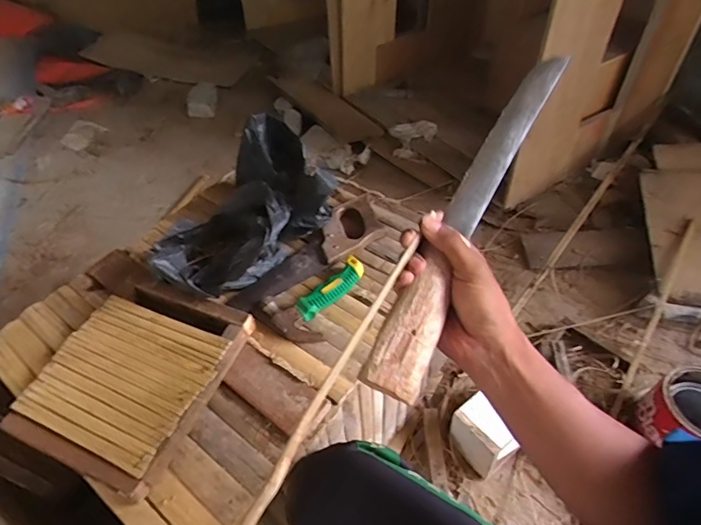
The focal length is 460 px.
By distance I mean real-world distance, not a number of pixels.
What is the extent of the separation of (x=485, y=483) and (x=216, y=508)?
59.2cm

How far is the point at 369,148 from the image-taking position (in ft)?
5.434

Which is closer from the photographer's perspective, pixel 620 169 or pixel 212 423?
pixel 212 423

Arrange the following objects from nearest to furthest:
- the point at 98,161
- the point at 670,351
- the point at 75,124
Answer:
1. the point at 670,351
2. the point at 98,161
3. the point at 75,124

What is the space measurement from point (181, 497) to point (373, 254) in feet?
1.374

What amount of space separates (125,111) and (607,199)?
195.3 centimetres

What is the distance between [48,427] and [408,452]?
65.0cm

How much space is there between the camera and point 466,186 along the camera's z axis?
0.423 meters

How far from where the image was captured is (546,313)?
114.3 centimetres

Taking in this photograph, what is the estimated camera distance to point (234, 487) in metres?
0.511

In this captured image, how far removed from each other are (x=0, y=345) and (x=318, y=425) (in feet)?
1.562

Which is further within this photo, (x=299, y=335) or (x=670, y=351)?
(x=670, y=351)

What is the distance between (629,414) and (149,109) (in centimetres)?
211.9

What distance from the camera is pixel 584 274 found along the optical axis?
4.040 feet

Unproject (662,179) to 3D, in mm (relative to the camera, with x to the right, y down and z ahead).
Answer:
(883, -234, 1298)

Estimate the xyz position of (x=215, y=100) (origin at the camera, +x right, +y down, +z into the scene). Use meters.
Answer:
(-0.579, -0.693, 1.960)

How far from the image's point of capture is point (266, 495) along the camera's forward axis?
12.08 inches

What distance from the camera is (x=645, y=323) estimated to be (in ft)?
3.615

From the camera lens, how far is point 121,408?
53.9 cm

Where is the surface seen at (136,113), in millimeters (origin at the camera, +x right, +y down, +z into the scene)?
(-953, -666, 2043)

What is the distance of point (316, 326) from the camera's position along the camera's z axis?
64.0cm

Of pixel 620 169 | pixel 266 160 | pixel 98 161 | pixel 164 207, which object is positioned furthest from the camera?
pixel 98 161

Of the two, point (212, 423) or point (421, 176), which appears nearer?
point (212, 423)
